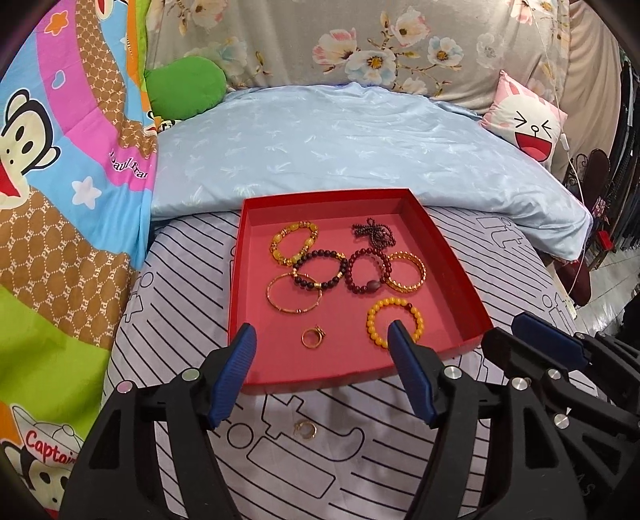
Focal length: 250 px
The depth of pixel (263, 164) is 0.40 m.
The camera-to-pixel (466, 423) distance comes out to 0.05 m.
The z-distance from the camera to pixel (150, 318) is 0.24 m.
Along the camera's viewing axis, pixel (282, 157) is 0.42 m out.
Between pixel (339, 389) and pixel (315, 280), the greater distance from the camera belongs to pixel (315, 280).
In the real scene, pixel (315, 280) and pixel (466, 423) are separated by 0.24 m, point to point.
